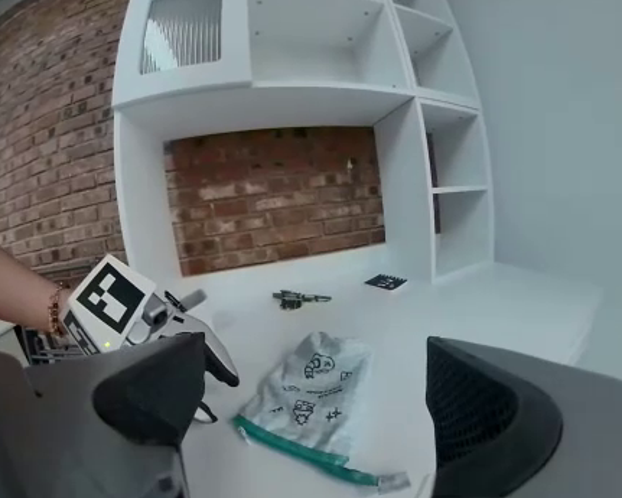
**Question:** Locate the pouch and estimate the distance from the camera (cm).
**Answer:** (316,387), 25.8 centimeters

